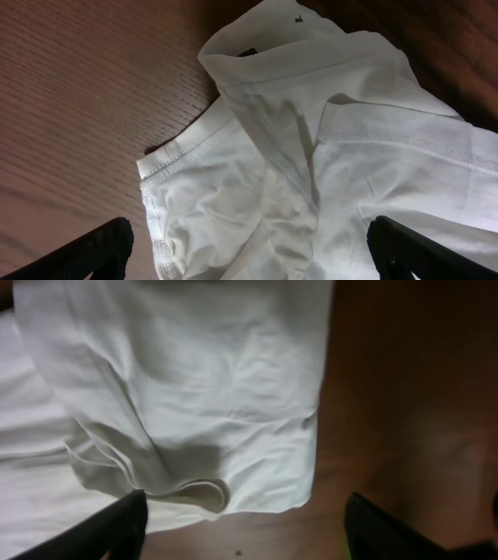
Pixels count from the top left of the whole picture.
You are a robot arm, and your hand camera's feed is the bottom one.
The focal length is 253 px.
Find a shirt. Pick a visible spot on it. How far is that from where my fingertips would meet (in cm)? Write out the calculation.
Where the fingertips would meet: at (246, 511), depth ≈ 9.5 cm
Shirt: at (194, 381), depth ≈ 15.0 cm
Forward = object depth − fingertip depth = 15.0 − 9.5 = 5.5 cm
Right of the fingertips ≈ -3.1 cm
Down from the fingertips ≈ -5.7 cm
Total distance = √(forward² + right² + down²) = √(5.5² + (-3.1)² + (-5.7)²) = 8.5 cm
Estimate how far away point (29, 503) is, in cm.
18.8
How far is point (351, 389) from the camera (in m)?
0.208
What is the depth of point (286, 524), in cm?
26.6
